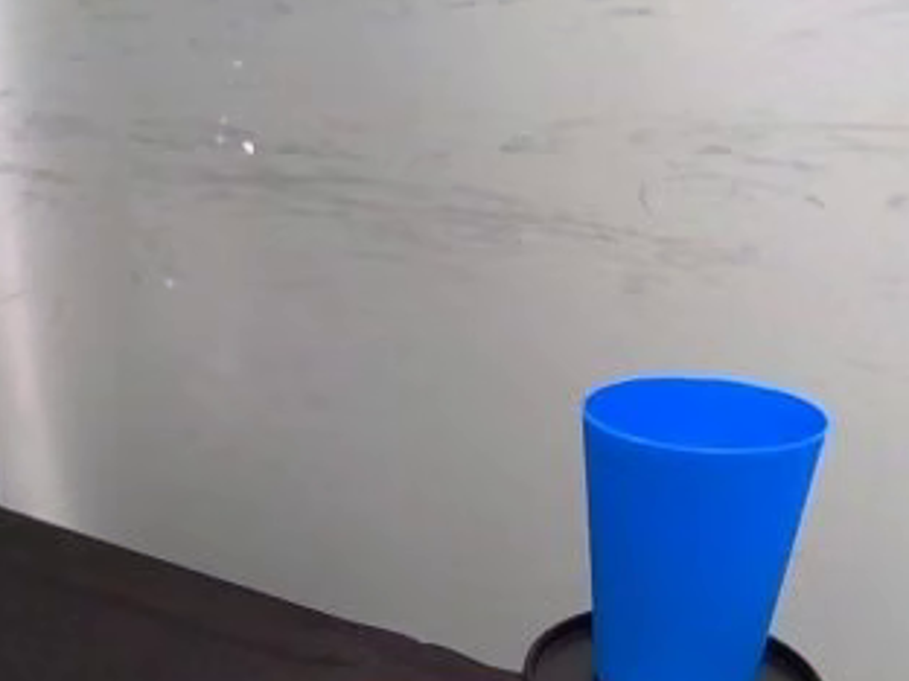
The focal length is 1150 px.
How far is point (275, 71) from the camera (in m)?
0.827
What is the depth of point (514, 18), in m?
0.720
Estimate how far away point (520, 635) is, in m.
0.876
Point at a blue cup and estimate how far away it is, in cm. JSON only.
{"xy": [697, 464], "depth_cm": 27.6}
